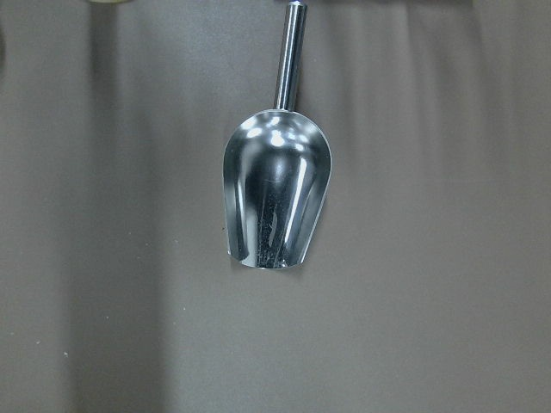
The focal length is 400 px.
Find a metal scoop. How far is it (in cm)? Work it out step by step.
Position in the image: (278, 154)
Edge pixels: (232, 134), (323, 134)
Apparent size = 323 - 232 = 91 px
Actual size ~ 7.9 cm
Distance = focal length * actual size / apparent size = 400 * 7.9 / 91 = 34.7 cm
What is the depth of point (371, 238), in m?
0.395
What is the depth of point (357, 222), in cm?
39.5
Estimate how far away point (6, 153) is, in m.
0.367
